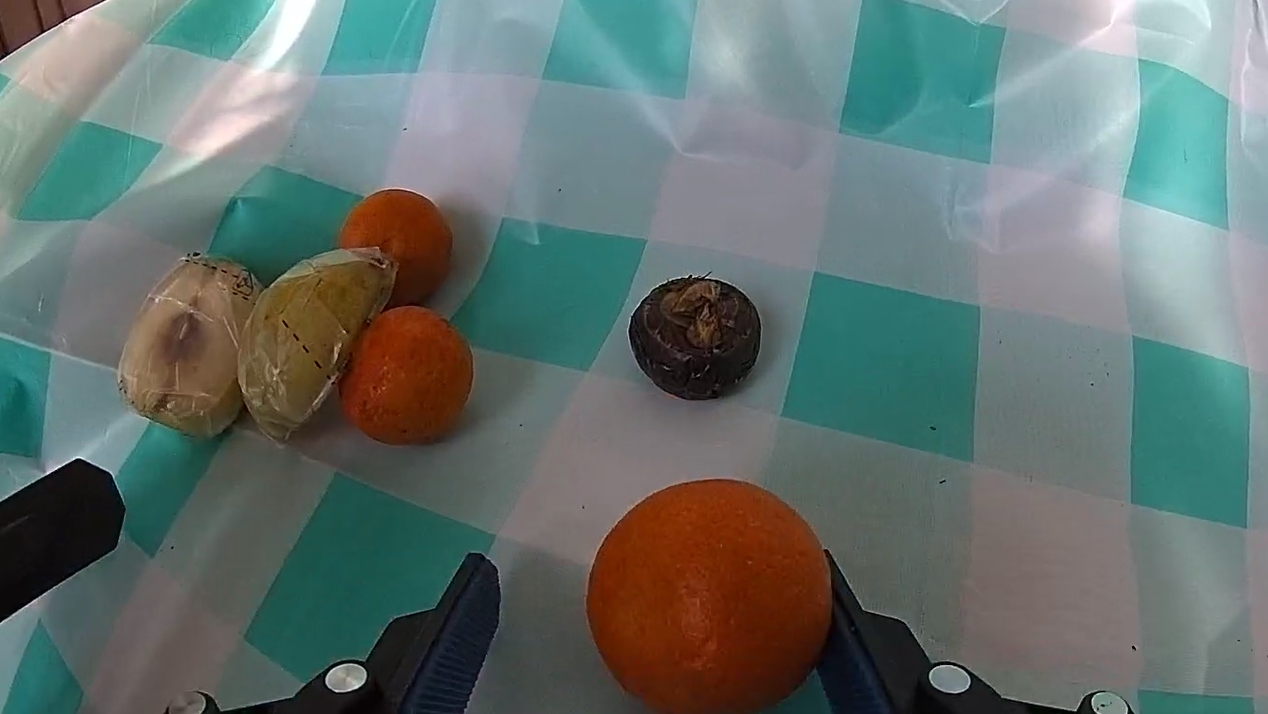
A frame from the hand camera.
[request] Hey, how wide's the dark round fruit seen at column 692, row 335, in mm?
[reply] Just about 35 millimeters.
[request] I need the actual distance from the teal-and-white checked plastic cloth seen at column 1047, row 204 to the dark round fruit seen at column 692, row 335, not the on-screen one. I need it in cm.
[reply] About 13.7 centimeters, straight-line.
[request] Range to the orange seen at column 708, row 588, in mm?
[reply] The orange seen at column 708, row 588 sits about 81 millimeters away.
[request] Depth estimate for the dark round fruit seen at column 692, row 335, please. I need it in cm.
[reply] 14.6 centimeters or so.
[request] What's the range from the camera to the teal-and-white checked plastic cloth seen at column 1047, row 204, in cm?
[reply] 15.4 centimeters from the camera.
